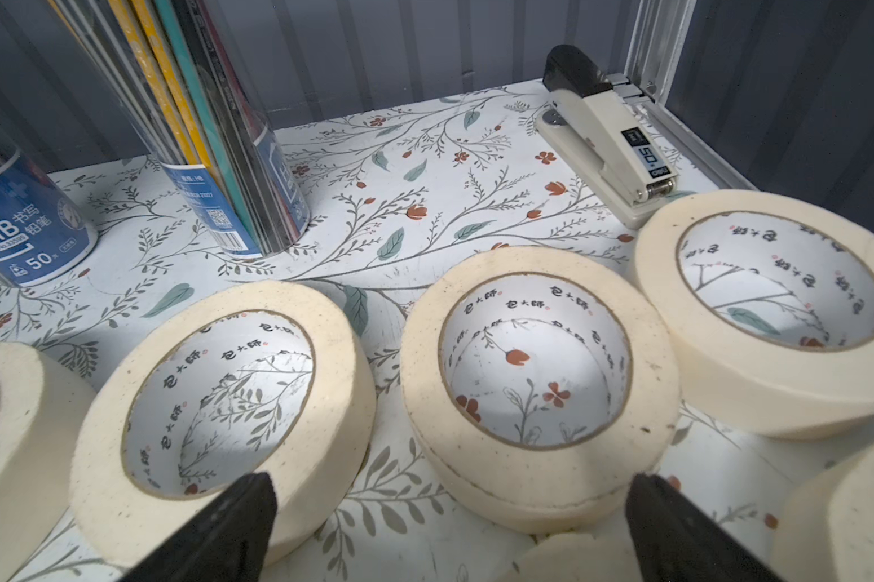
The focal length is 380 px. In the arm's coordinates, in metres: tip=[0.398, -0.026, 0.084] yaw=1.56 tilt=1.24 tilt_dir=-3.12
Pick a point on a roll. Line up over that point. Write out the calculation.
Roll: pixel (540, 371)
Going straight down, the gripper lands at: (472, 561)
Error right in the image ≈ 0.036 m
Error up in the image ≈ 0.076 m
Image right, in the arm's axes = (cos(yaw), sin(yaw)) = (cos(1.56), sin(1.56)) = (0.011, 1.000)
Image up, in the arm's axes = (-sin(yaw), cos(yaw)) = (-1.000, 0.011)
Move = error right × image right + error up × image up = 0.036 × (0.011, 1.000) + 0.076 × (-1.000, 0.011) = (-0.076, 0.037) m
New position = tip + move = (0.398, -0.026) + (-0.076, 0.037) = (0.322, 0.011) m
Distance to move = √((-0.076)² + 0.037²) = 0.085 m
Already lined up (within 0.02 m)? 0.085 ≥ 0.02, so no
